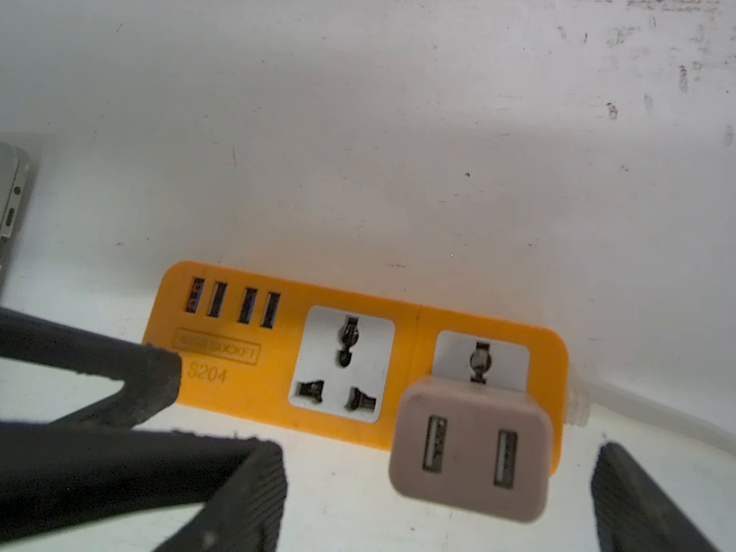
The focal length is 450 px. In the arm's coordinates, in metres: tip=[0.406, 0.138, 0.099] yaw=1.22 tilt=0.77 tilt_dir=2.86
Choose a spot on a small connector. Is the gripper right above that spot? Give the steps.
Small connector: at (472, 450)
Spot straight below the gripper: (435, 451)
Offset right in the image ≈ 0.009 m
Offset up in the image ≈ 0.000 m
Image right, in the arm's axes = (cos(yaw), sin(yaw)) = (cos(1.22), sin(1.22)) = (0.344, 0.939)
Image up, in the arm's axes = (-sin(yaw), cos(yaw)) = (-0.939, 0.344)
Move = offset right × image right + offset up × image up = 0.009 × (0.344, 0.939) + 0.000 × (-0.939, 0.344) = (0.003, 0.008) m
Target = tip + move = (0.406, 0.138) + (0.003, 0.008) = (0.409, 0.146) m
Distance to move = √(0.003² + 0.008²) = 0.009 m
Lined up (within 0.02 m)? 0.009 < 0.02, so yes
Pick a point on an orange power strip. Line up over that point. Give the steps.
Orange power strip: at (300, 356)
Spot straight below the gripper: (435, 451)
Offset right in the image ≈ -0.053 m
Offset up in the image ≈ 0.022 m
Image right, in the arm's axes = (cos(yaw), sin(yaw)) = (cos(1.22), sin(1.22)) = (0.344, 0.939)
Image up, in the arm's axes = (-sin(yaw), cos(yaw)) = (-0.939, 0.344)
Move = offset right × image right + offset up × image up = -0.053 × (0.344, 0.939) + 0.022 × (-0.939, 0.344) = (-0.039, -0.042) m
Target = tip + move = (0.406, 0.138) + (-0.039, -0.042) = (0.367, 0.096) m
Distance to move = √((-0.039)² + (-0.042)²) = 0.057 m
Lined up already (within 0.02 m)? 0.057 ≥ 0.02, so no
